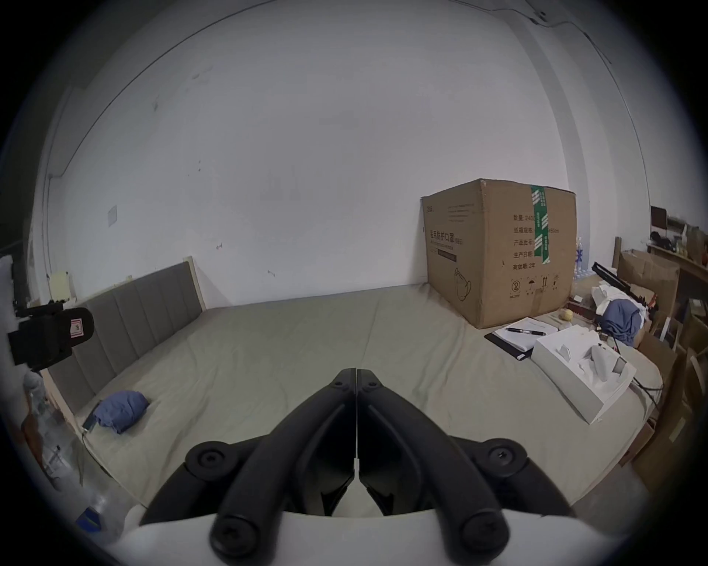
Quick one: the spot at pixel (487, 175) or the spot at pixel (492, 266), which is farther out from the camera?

The spot at pixel (487, 175).

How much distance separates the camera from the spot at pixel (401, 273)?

1207 millimetres.

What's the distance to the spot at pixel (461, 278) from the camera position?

751 millimetres.

